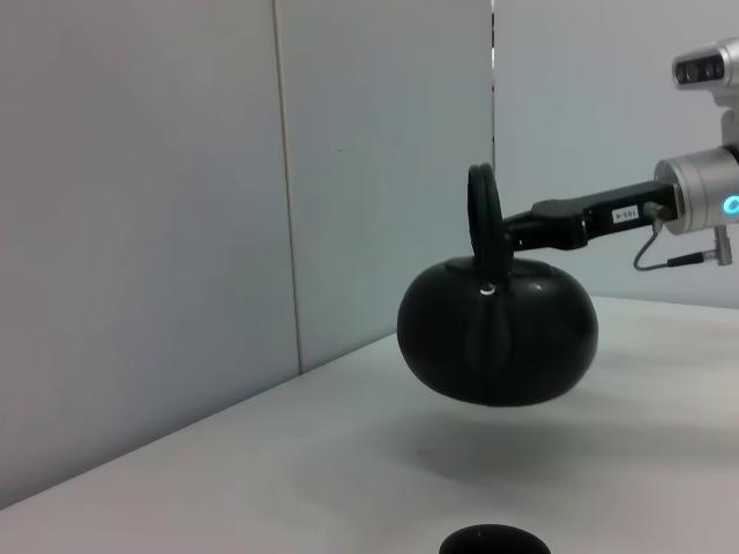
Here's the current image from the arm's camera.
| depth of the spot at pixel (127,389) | 53.0 centimeters |
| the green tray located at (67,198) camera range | not found |
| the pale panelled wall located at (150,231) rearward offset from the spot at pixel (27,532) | 10.6 centimeters |
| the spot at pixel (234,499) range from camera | 44.6 centimeters |
